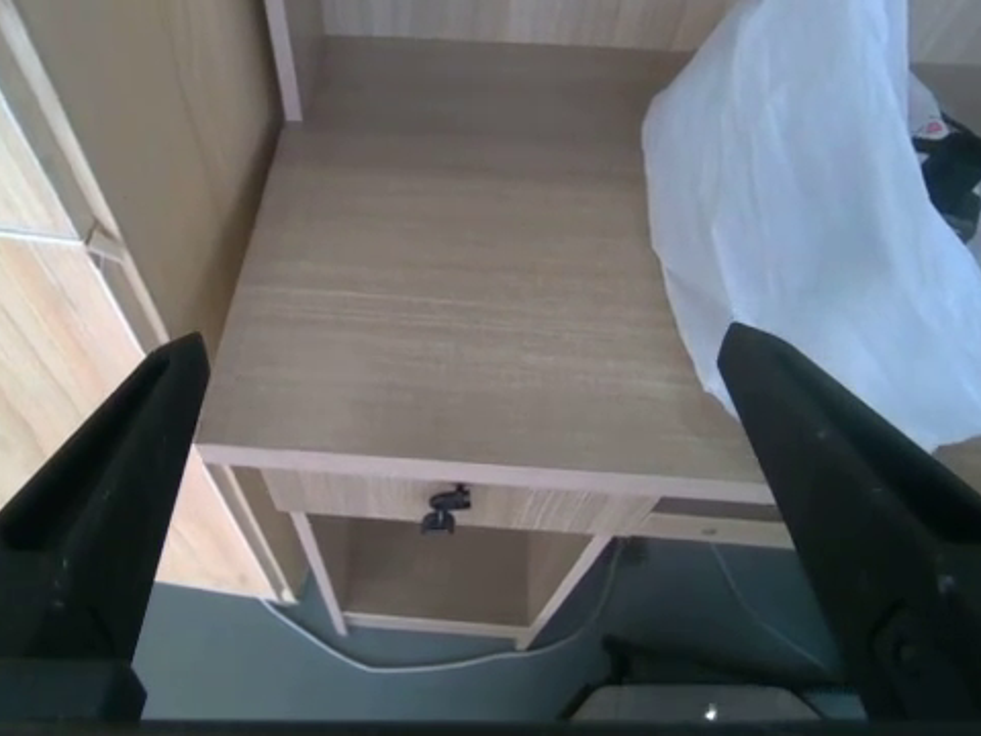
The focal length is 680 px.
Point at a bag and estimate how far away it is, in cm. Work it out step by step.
Location: (808, 225)
Edge pixels: (670, 301), (930, 204)
Span in the image = √((930 − 670)² + (301 − 204)²) = 278 px
Actual span ≈ 15.6 cm
Distance from the camera = focal length × actual span ÷ span in the image = 680 × 15.6 ÷ 278 = 38.2 cm
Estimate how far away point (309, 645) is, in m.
1.016
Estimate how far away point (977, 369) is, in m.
0.322
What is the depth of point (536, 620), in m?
0.849
